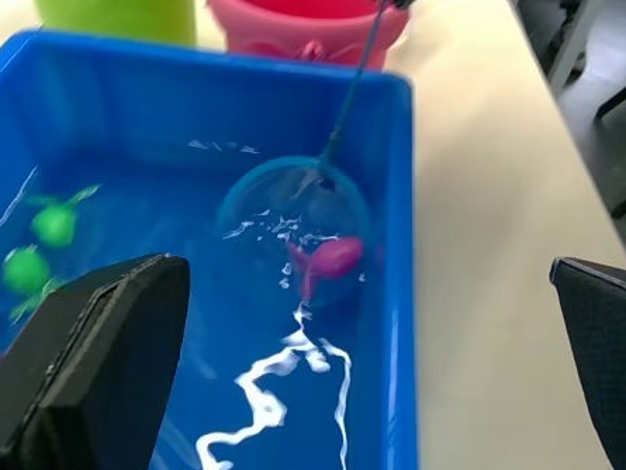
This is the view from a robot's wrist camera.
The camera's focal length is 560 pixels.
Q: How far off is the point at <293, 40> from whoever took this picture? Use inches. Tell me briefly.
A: Estimated at 10.3 inches.
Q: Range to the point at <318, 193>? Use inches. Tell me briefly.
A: Estimated at 10.2 inches.
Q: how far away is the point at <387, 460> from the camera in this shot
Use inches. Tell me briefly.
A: Depth: 5.2 inches.
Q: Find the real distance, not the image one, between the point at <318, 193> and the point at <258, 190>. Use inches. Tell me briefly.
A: Close to 1.1 inches.
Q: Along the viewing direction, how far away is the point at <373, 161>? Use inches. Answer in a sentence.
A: I'd estimate 10.1 inches.
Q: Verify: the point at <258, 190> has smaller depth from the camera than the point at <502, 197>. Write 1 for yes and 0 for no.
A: 1
